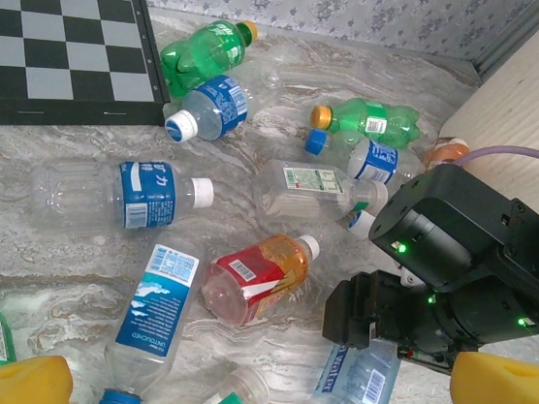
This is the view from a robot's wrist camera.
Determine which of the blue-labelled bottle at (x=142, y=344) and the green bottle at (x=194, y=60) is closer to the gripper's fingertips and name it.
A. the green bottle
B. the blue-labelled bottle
B.
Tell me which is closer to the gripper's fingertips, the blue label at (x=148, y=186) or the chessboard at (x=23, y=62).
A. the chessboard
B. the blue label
B.
